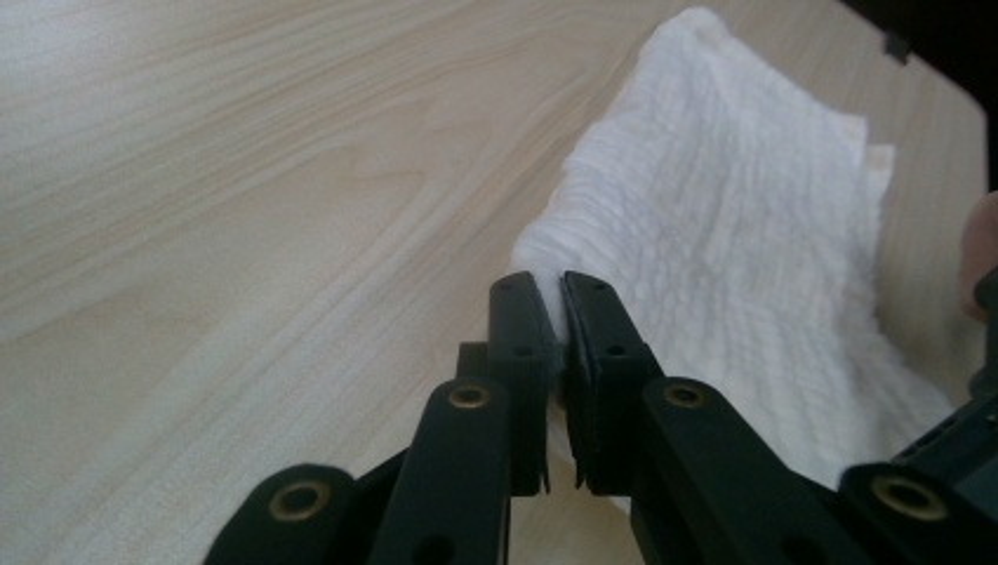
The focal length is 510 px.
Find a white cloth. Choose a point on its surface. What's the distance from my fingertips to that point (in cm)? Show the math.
Where the fingertips would meet: pixel (542, 316), depth ≈ 11.4 cm
White cloth: pixel (712, 210), depth ≈ 21.8 cm
Ahead = object depth − fingertip depth = 21.8 − 11.4 = 10.4 cm
Right of the fingertips ≈ 8.1 cm
Down from the fingertips ≈ -3.8 cm
Straight-line distance = √(ahead² + right² + down²) = √(10.4² + 8.1² + (-3.8)²) = 13.7 cm
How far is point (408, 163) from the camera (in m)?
0.177
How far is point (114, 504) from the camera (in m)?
0.105
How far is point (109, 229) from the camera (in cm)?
13.2
